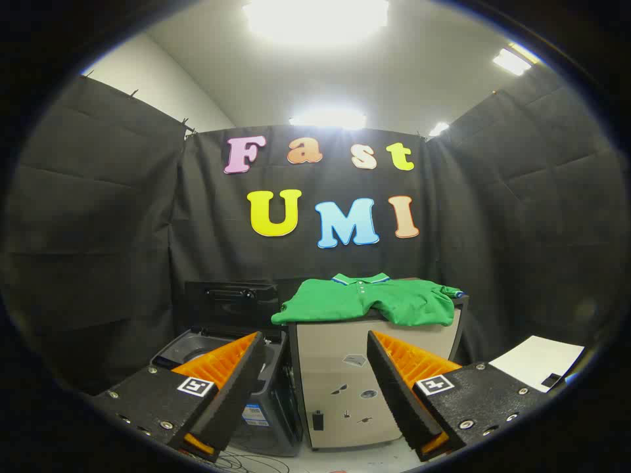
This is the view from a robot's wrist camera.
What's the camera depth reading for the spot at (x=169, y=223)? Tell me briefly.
Approximately 103.8 cm.
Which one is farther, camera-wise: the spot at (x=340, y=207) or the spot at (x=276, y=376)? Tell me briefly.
The spot at (x=340, y=207) is more distant.
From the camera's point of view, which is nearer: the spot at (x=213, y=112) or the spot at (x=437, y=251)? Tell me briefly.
Looks like the spot at (x=437, y=251).
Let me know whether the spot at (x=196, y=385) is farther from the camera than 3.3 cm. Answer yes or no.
yes
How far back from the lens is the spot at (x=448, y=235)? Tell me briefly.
It's about 105.9 cm away.
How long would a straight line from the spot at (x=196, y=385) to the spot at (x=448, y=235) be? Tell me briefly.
Around 128.8 cm, point to point.
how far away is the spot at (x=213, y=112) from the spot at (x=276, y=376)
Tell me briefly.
roughly 283.5 cm
